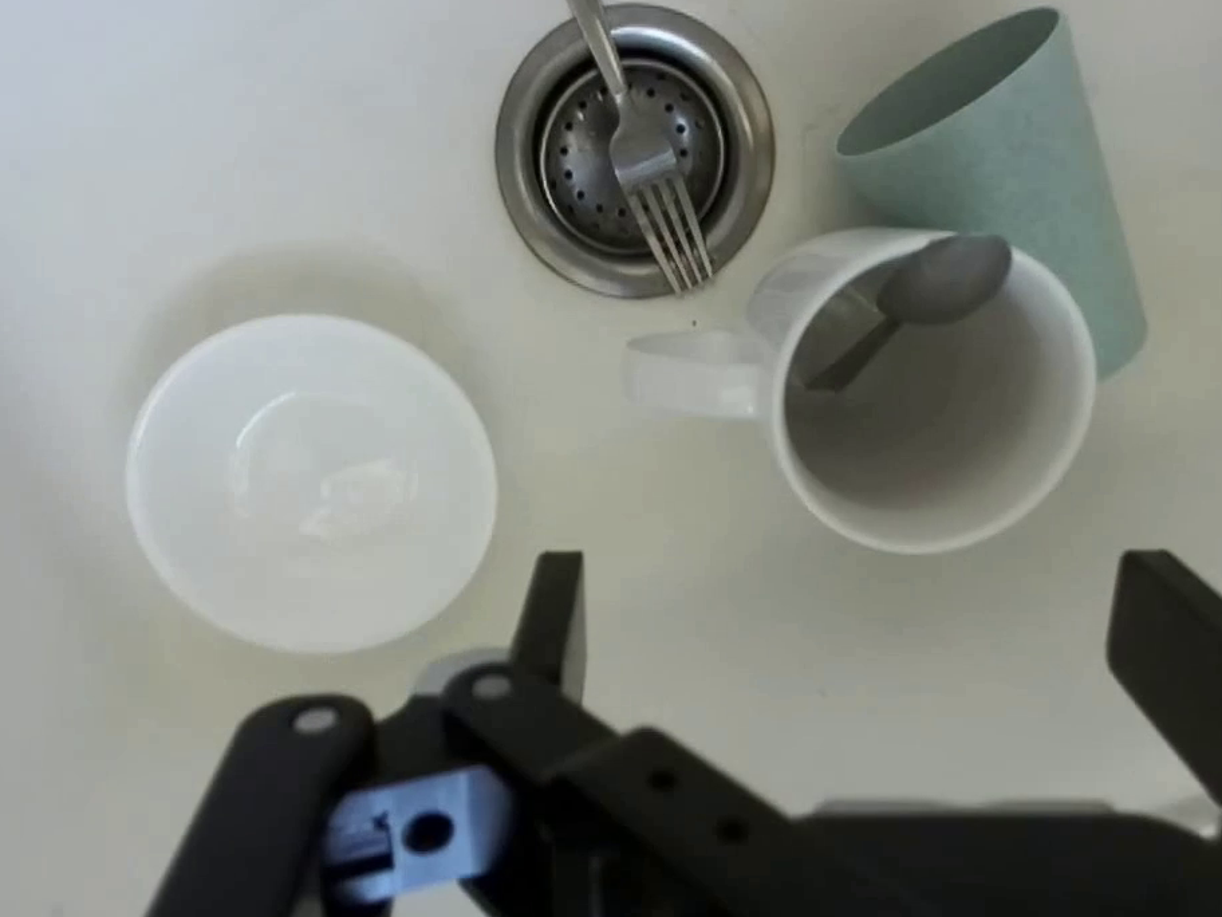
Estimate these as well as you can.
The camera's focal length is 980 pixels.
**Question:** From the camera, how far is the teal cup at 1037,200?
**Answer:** About 0.325 meters.

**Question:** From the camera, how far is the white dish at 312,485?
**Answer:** About 0.414 meters.

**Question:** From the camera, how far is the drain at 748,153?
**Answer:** About 0.421 meters.

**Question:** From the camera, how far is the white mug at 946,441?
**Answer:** About 0.367 meters.

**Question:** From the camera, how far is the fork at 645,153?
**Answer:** About 0.417 meters.

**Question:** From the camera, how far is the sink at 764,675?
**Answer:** About 0.475 meters.

